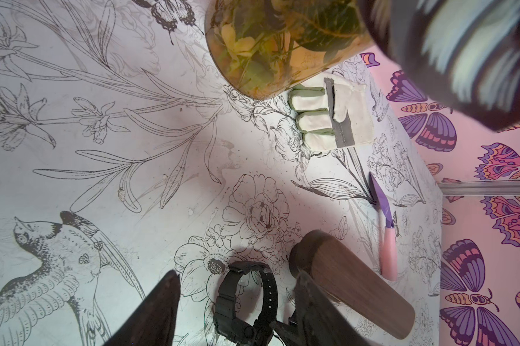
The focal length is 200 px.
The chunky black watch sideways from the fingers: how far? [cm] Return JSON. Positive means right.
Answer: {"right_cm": -0.4}
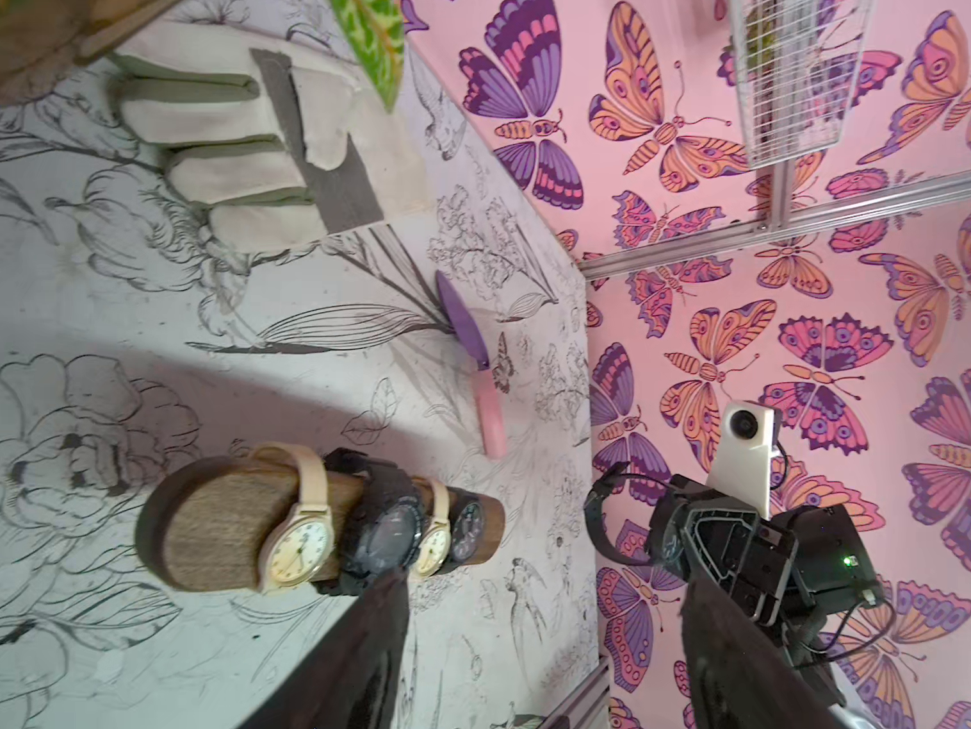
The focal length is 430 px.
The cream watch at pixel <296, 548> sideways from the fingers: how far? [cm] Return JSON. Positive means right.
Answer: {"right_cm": -11.6}
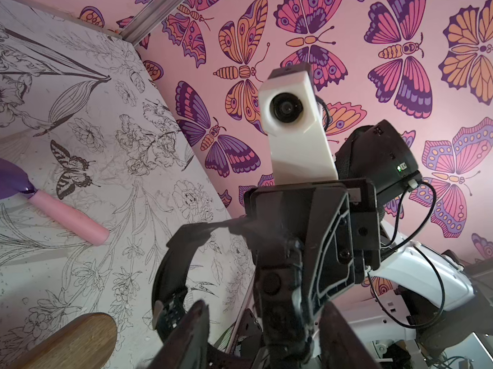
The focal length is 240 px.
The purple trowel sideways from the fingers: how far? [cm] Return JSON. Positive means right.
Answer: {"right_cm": -29.4}
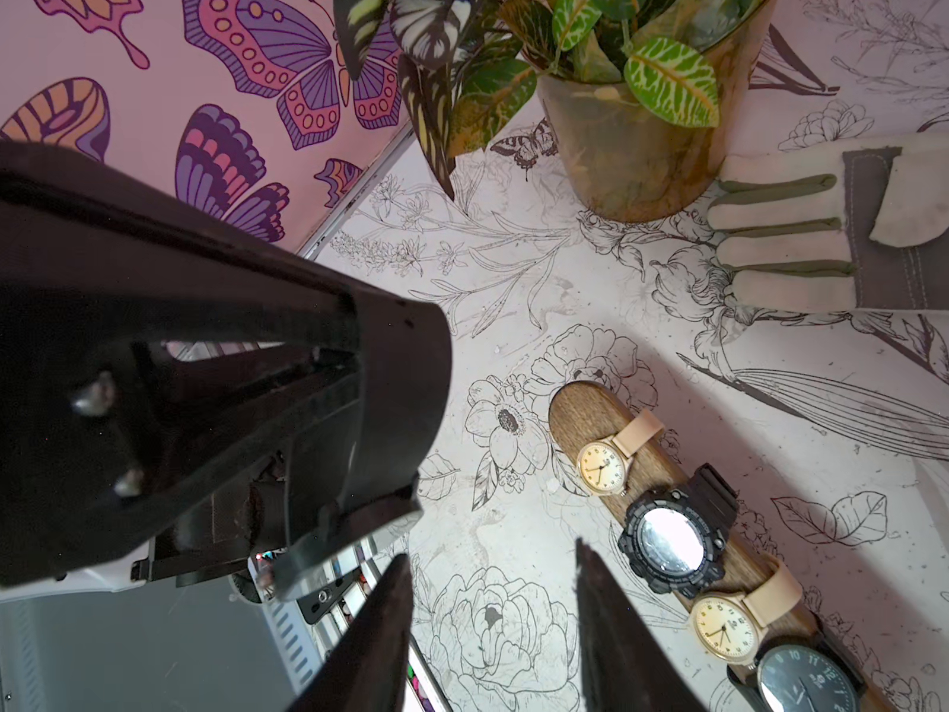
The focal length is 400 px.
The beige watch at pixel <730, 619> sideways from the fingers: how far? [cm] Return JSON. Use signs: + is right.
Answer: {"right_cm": 12.5}
